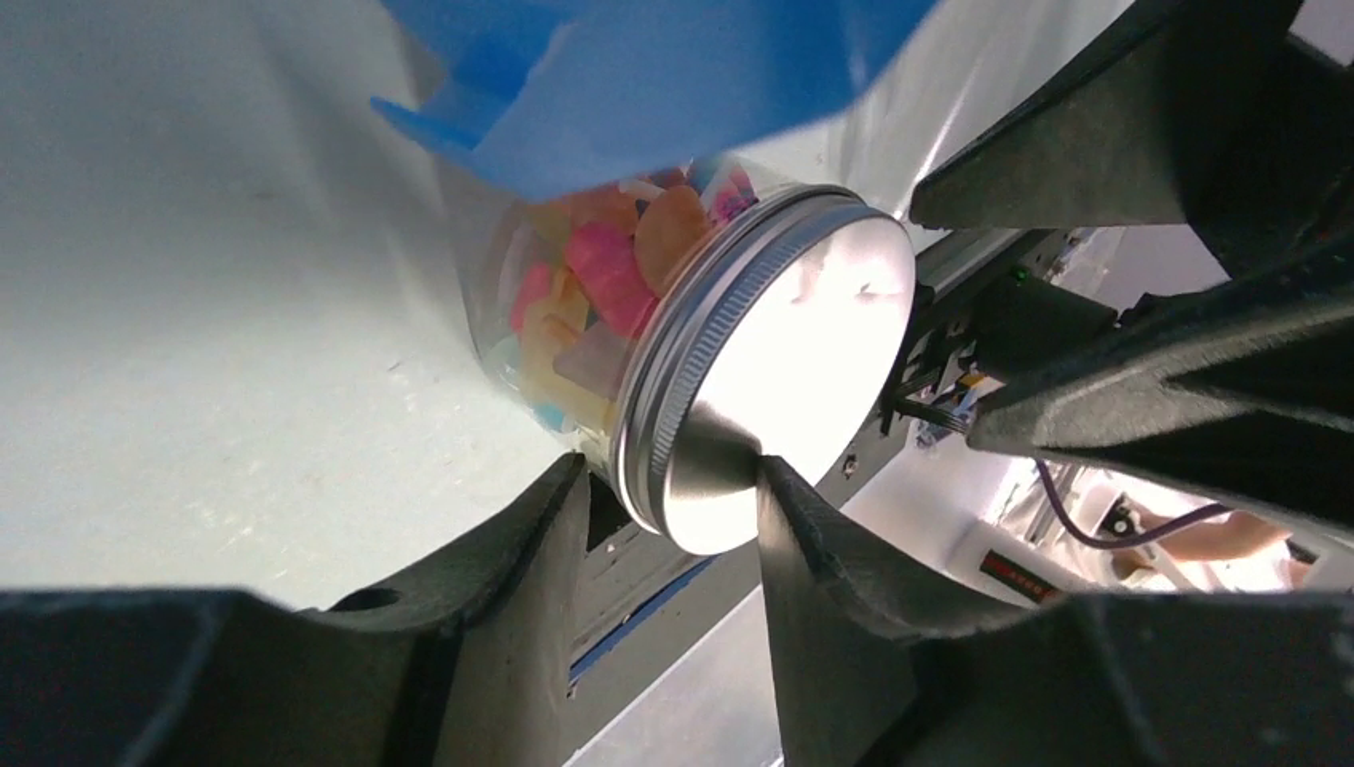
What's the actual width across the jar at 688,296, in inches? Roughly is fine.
Approx. 4 inches
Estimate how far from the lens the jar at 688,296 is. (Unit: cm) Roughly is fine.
Approx. 12 centimetres
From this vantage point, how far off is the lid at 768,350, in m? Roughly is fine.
Approx. 0.13 metres
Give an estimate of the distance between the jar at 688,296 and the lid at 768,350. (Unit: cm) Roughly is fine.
Approx. 2 centimetres
